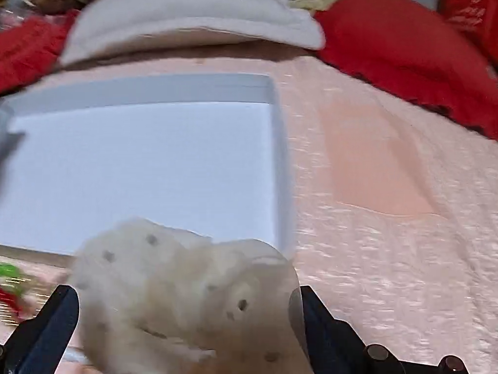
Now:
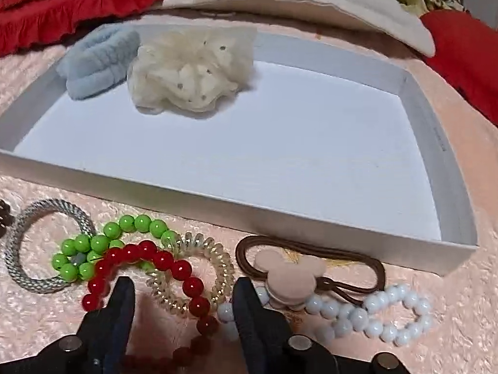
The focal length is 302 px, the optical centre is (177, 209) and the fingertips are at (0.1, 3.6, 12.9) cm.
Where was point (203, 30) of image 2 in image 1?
[79, 89]
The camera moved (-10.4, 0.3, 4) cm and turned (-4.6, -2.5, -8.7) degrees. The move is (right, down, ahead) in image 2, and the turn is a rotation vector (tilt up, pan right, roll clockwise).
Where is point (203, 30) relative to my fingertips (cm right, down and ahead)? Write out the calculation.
In image 1: (79, 89)
Lens distortion: too large to triangulate
Depth by eye ≈ 25.4 cm
Right of the camera ≈ 2.5 cm
Down from the camera ≈ -17.3 cm
Offset = (right, down, depth) − fingertips = (2.5, -17.3, 25.4) − (0.1, 3.6, 12.9) = (2.4, -20.9, 12.5) cm
If I closed now, would that point be between the fingertips? no
